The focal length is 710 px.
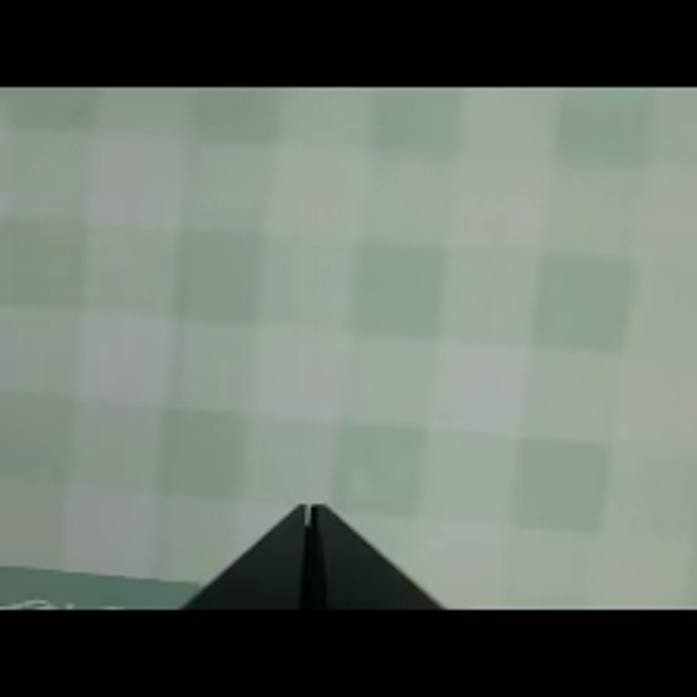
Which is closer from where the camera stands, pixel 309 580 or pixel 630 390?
pixel 309 580

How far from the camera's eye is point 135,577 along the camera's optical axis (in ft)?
1.110

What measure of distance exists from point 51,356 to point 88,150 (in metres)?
0.096

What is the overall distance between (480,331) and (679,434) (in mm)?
100

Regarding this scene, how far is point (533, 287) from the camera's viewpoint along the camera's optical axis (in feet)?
1.050

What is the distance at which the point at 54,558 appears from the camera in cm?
34.0

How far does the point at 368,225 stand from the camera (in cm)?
32.2

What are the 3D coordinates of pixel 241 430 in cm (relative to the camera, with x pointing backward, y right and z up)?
(-33.0, -2.8, -2.0)

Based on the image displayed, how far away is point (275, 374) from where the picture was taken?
12.89 inches

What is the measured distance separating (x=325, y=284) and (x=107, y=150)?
117 mm

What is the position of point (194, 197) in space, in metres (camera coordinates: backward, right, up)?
(-0.326, -0.049, 0.087)

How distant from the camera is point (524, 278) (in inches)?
12.60

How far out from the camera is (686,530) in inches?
12.79

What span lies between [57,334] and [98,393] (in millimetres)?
33

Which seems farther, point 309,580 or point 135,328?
point 135,328

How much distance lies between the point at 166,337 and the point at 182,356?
0.037ft

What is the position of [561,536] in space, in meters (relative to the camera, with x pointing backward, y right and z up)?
(-0.326, 0.118, -0.068)

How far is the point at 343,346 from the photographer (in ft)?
1.069

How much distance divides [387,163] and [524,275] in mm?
79

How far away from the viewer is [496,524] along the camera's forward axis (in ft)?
1.073

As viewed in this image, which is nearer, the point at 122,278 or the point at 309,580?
the point at 309,580
